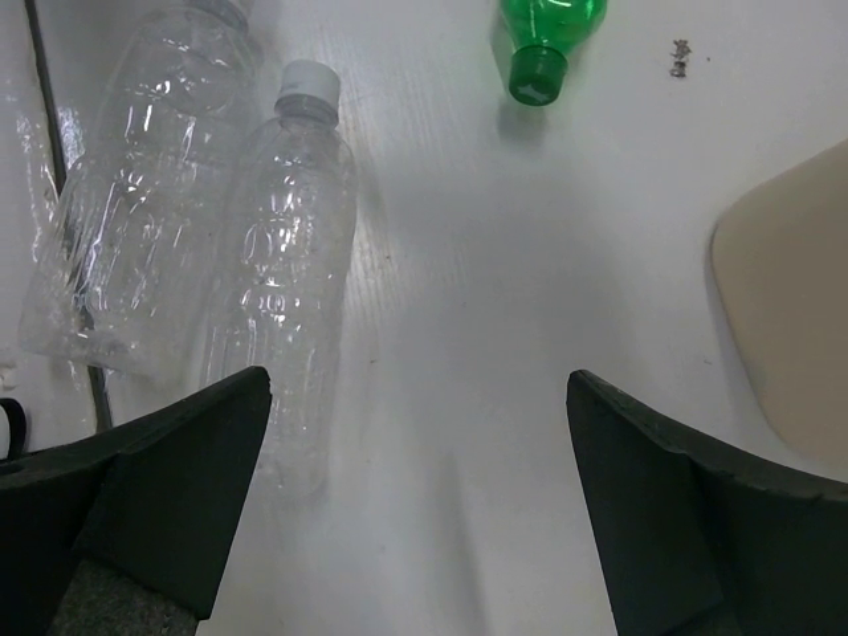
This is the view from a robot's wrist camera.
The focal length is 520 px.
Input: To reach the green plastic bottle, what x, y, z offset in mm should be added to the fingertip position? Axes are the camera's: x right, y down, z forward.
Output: 68, -178, 140
